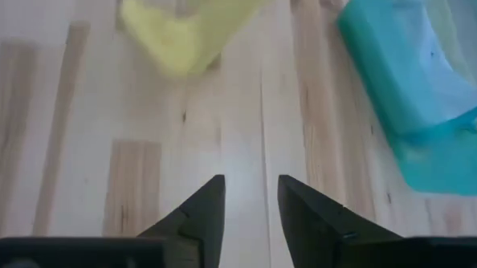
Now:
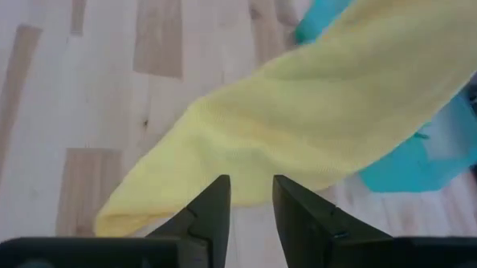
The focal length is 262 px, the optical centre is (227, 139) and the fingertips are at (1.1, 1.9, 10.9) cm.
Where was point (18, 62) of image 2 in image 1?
[70, 59]
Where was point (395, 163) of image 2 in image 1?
[441, 162]
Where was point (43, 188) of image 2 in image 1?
[94, 176]
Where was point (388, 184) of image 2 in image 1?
[431, 184]
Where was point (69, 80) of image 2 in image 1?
[114, 75]
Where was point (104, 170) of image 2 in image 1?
[146, 161]
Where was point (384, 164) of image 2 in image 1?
[426, 160]
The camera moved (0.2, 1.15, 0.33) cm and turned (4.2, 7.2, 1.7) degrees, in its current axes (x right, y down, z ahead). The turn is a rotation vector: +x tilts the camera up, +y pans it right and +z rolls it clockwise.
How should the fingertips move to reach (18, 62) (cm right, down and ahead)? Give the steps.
Same point in image 1: (70, 59)
Lens distortion: small
Without the rotation = (70, 59) rotated by (-4.2, -7.2, -1.7) degrees = (23, 79)
Parallax in y = 79 - 62 = 17 px
Pixels from centre = 79 - 139 = -60 px
Depth = (focal length × move down - pixels from centre × move ahead) / parallax = (262 × 1.15 - (-60) × 0.33) / 17 = (301.3 - (-19.8)) / 17 = 321.1 / 17 = 18.9 cm
Right of the camera ≈ -15.3 cm
Down from the camera ≈ -5.6 cm
From the fingertips = (right, down, depth) - fingertips = (-15.3, -5.6, 18.9) - (1.1, 1.9, 10.9) = (-16.4, -7.5, 8.0) cm
Between the fingers? no
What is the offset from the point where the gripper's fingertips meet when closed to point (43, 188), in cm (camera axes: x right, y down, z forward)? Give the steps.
Same point in image 1: (94, 176)
Lens distortion: small
Without the rotation = (94, 176) rotated by (-4.2, -7.2, -1.7) degrees = (49, 204)
Parallax in y = 204 - 188 = 16 px
Pixels from centre = 204 - 139 = 65 px
Depth = (focal length × move down - pixels from centre × move ahead) / parallax = (262 × 1.15 - 65 × 0.33) / 16 = (301.3 - 21.45) / 16 = 279.85 / 16 = 17.5 cm
Right of the camera ≈ -12.4 cm
Down from the camera ≈ 3.4 cm
From the fingertips = (right, down, depth) - fingertips = (-12.4, 3.4, 17.5) - (1.1, 1.9, 10.9) = (-13.5, 1.5, 6.6) cm
Between the fingers? no
